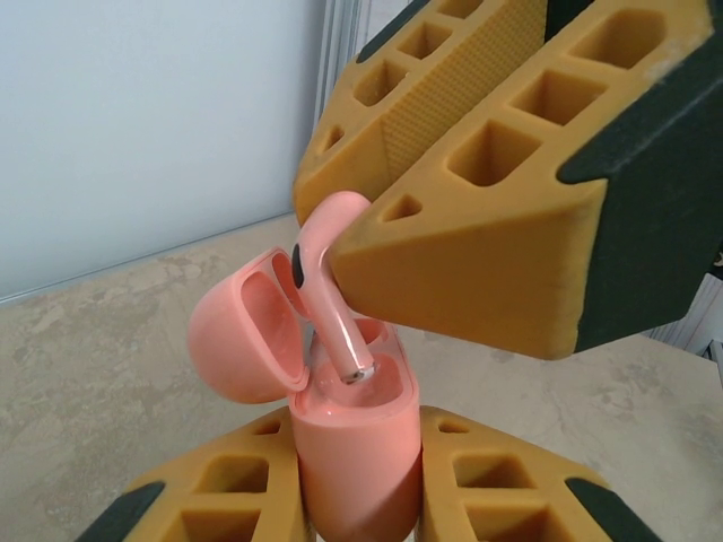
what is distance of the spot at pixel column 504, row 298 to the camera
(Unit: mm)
64 millimeters.

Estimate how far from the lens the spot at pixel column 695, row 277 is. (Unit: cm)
7.5 centimeters.

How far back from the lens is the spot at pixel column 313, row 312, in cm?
7.2 centimeters.

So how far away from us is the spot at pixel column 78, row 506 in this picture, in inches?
11.7 inches.

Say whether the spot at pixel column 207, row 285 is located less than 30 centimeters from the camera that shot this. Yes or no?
No.

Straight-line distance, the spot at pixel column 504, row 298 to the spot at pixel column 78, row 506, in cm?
35.1 centimeters.

